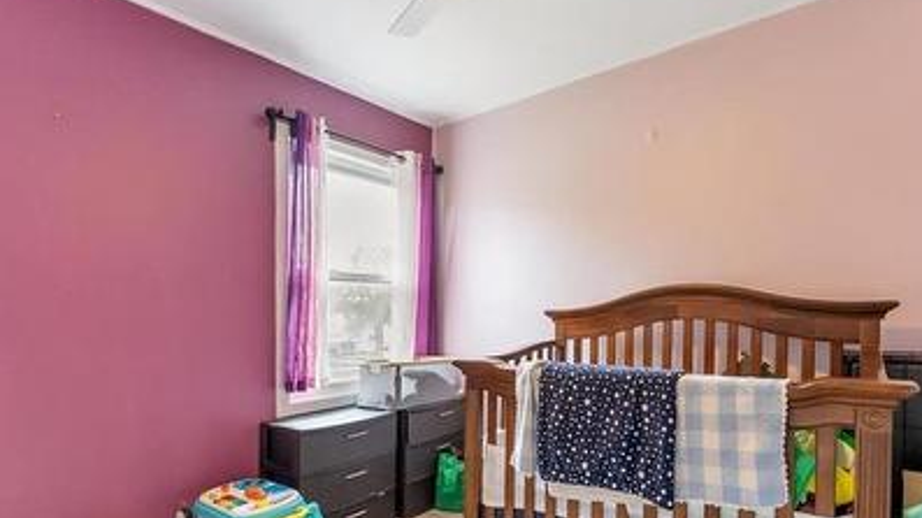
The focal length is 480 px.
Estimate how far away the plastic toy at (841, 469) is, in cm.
140.7
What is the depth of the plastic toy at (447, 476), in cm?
277.3
